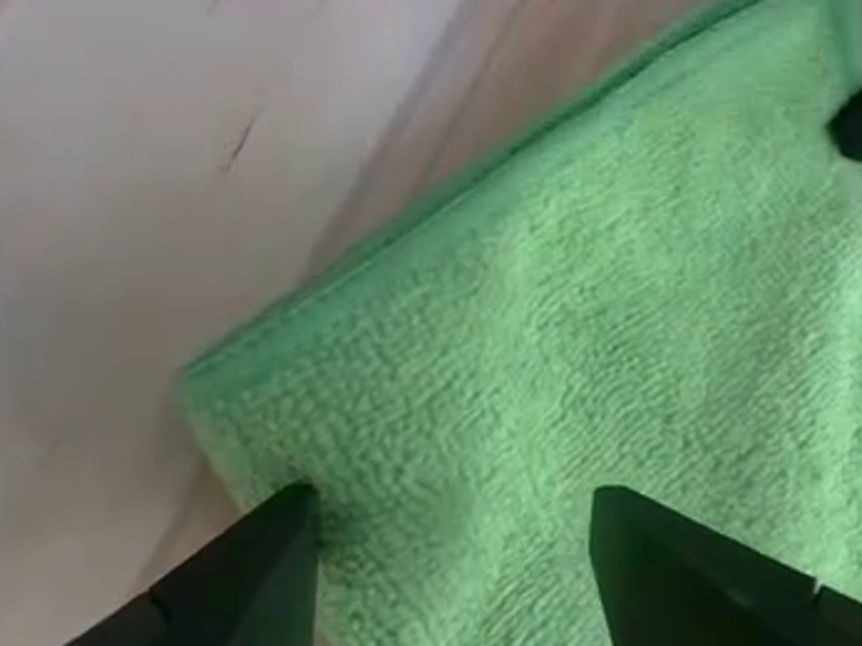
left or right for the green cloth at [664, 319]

Right

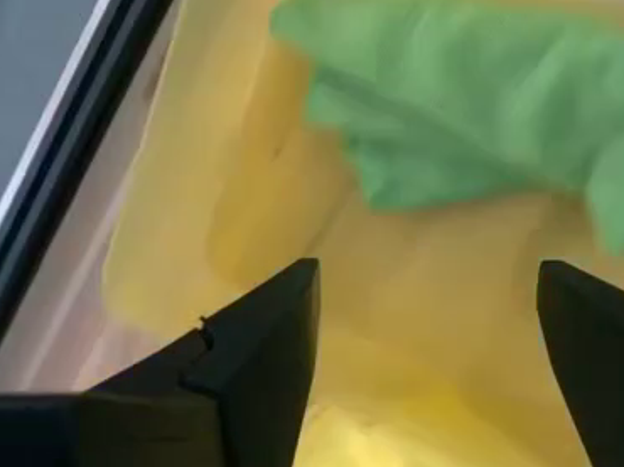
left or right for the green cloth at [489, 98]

Right

